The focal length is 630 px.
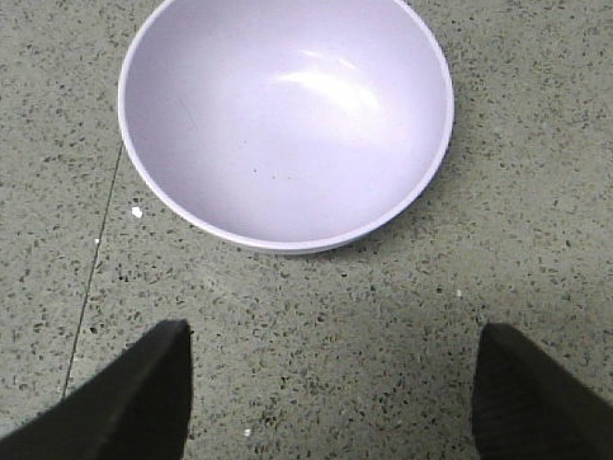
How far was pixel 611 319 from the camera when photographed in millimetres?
281

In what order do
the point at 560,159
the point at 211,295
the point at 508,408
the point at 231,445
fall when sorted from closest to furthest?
1. the point at 508,408
2. the point at 231,445
3. the point at 211,295
4. the point at 560,159

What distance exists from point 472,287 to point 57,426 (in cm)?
22.8

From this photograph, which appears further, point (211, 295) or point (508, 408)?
point (211, 295)

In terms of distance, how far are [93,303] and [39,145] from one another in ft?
0.271

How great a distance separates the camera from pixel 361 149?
29.0 cm

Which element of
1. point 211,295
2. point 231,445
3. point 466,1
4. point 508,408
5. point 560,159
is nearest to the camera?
point 508,408

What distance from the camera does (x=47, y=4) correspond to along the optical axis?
0.332 m

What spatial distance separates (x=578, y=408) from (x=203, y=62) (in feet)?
0.788

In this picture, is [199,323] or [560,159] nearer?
[199,323]

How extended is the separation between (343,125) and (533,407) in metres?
0.217

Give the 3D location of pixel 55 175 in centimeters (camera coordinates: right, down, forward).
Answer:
(-11.6, -2.5, 29.8)

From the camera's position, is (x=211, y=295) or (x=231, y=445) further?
(x=211, y=295)

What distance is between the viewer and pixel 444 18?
0.336 m

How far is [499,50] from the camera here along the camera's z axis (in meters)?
0.330

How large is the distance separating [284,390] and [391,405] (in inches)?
1.77

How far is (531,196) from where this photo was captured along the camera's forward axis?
0.301 meters

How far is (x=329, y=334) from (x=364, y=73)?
0.122 metres

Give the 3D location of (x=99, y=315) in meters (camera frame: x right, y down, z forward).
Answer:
(-0.088, 0.036, 0.276)

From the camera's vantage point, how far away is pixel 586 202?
30.0cm

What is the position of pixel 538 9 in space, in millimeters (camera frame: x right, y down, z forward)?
(128, -122, 341)

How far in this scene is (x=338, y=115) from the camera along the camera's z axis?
0.975ft

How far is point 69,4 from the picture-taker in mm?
332
